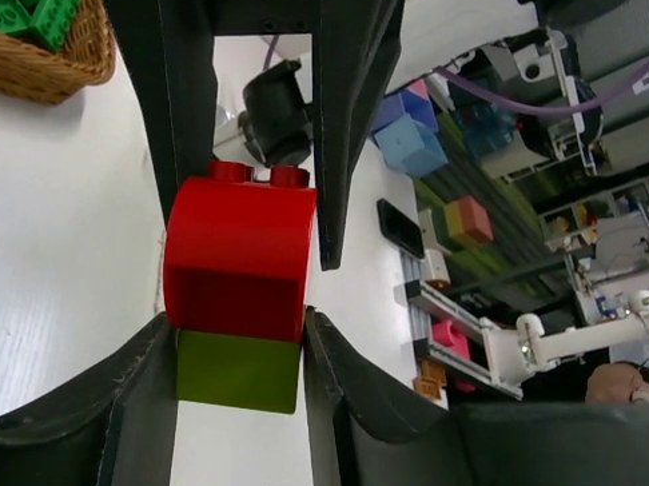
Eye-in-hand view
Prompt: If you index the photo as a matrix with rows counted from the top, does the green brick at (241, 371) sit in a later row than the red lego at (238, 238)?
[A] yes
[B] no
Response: A

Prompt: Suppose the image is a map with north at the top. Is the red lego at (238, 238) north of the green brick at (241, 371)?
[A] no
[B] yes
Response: B

